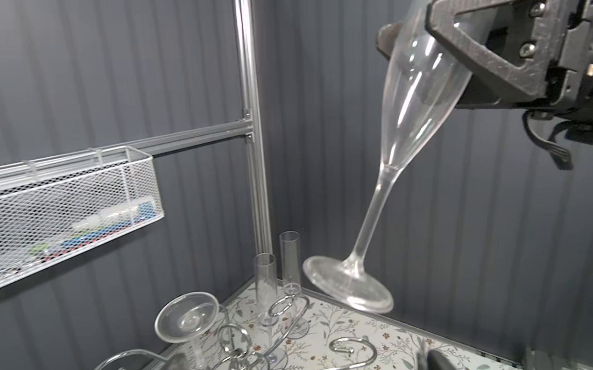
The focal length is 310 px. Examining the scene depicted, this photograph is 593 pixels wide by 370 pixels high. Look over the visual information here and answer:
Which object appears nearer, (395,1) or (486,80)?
(486,80)

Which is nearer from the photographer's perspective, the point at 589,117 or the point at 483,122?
the point at 589,117

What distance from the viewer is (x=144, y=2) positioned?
0.638 metres

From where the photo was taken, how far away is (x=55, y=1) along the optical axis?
51.8 cm

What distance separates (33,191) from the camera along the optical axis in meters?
0.448

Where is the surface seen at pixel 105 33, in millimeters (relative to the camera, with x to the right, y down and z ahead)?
(-346, -258, 586)

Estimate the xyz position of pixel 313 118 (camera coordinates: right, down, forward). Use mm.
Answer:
(47, -162, 823)

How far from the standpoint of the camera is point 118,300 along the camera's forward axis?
0.665 meters

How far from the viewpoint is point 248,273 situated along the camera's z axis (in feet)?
3.350

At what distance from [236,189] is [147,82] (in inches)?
14.32

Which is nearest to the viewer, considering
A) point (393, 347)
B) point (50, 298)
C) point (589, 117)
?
point (589, 117)

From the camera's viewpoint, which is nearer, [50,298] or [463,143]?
[50,298]

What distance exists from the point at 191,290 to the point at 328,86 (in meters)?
0.603

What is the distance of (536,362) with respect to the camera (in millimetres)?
646

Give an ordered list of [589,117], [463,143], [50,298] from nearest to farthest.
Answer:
[589,117]
[50,298]
[463,143]

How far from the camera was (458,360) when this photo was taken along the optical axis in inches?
25.99

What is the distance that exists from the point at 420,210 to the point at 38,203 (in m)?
0.716

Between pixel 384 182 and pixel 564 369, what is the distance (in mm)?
731

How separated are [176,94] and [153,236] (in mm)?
306

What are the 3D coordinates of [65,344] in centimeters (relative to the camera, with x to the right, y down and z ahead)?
(-42.8, 27.8, 59.0)

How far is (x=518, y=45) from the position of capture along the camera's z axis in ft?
0.594

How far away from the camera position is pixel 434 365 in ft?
0.268

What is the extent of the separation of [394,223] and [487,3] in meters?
0.647
